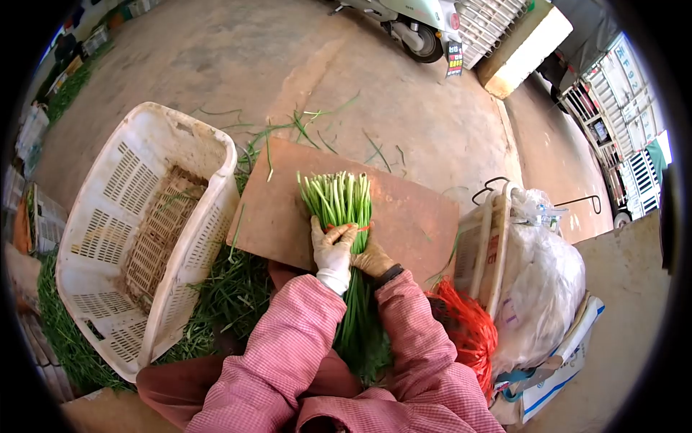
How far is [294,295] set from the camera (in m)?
0.318

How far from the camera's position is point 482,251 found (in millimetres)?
539

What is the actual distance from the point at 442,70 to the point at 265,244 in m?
1.837

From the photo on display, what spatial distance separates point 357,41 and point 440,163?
109.3 centimetres

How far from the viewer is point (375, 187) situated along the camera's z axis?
56.5cm

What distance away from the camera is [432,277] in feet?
1.757

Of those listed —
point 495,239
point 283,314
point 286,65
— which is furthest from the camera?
point 286,65

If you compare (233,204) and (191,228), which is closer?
(191,228)

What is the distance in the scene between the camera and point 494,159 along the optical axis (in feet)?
3.924

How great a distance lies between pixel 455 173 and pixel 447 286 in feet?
2.521

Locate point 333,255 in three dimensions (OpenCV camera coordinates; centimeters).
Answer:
(-1.0, 5.8, 34.7)

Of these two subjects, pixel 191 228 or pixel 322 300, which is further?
pixel 191 228

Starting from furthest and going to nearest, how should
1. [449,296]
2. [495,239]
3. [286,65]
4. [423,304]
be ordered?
[286,65] → [495,239] → [449,296] → [423,304]

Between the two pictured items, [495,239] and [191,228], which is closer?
[191,228]

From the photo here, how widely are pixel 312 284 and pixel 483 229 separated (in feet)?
1.764

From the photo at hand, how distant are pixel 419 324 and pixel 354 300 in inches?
5.36

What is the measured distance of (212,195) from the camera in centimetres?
40.2

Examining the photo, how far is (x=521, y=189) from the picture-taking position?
20.93 inches

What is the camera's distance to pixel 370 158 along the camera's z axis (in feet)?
3.120

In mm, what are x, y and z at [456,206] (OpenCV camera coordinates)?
(360, -39, 615)

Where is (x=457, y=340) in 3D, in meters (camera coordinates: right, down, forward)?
(0.299, 0.307, 0.438)

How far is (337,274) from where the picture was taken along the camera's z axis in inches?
13.00

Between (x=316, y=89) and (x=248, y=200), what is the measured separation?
83.4cm
